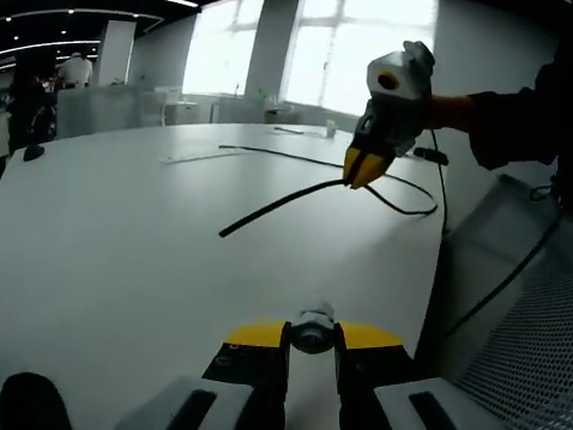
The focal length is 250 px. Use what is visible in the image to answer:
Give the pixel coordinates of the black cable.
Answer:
[284, 200]

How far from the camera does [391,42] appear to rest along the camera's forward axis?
78.81 inches

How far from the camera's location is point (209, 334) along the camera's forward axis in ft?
0.590

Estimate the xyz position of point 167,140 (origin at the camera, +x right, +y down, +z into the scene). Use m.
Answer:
(-0.429, -0.258, 0.805)

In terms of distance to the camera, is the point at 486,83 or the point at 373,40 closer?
the point at 486,83

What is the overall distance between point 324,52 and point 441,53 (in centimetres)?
133.9

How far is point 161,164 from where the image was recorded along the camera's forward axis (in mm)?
550

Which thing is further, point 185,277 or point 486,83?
point 486,83

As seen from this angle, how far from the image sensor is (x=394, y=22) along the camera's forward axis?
1.893 m

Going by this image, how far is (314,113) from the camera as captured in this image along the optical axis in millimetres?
2784

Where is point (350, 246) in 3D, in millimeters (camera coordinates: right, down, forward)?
(88, 44, 342)

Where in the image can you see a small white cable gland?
(313, 327)

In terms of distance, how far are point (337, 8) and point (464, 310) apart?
3236mm

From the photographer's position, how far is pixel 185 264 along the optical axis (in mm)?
254

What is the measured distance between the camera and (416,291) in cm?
26.1

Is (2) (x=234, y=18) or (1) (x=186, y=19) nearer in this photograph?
(2) (x=234, y=18)

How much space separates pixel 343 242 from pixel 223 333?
8.64 inches

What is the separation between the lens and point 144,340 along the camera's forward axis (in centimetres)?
15.7

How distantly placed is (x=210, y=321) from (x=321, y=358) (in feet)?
0.312
